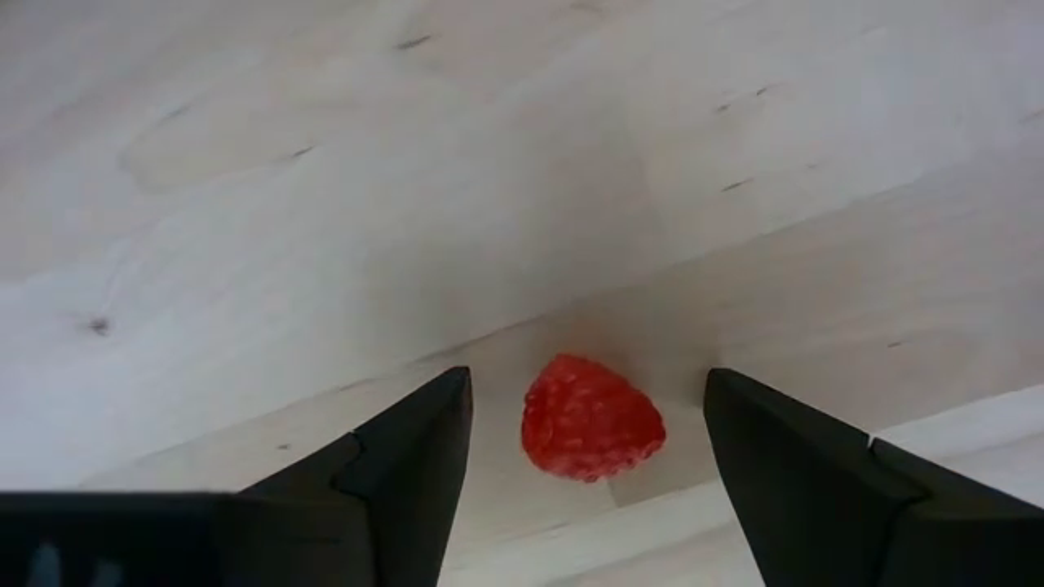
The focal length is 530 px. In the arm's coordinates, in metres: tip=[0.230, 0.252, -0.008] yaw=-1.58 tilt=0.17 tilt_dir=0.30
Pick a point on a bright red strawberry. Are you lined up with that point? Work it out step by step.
Bright red strawberry: pixel (591, 418)
Spot straight below the gripper: (575, 391)
Offset right in the image: about 0.002 m
Offset up in the image: about -0.002 m
Image right, in the arm's axes = (cos(yaw), sin(yaw)) = (cos(-1.58), sin(-1.58)) = (-0.009, -1.000)
Image up, in the arm's axes = (-sin(yaw), cos(yaw)) = (1.000, -0.009)
Move = offset right * image right + offset up * image up = 0.002 * (-0.009, -1.000) + (-0.002) * (1.000, -0.009) = (-0.002, -0.002) m
Target = tip + move = (0.230, 0.252) + (-0.002, -0.002) = (0.228, 0.250) m
Distance to move = sqrt((-0.002)^2 + (-0.002)^2) = 0.003 m
Lined up (within 0.02 m)? 0.003 < 0.02, so yes
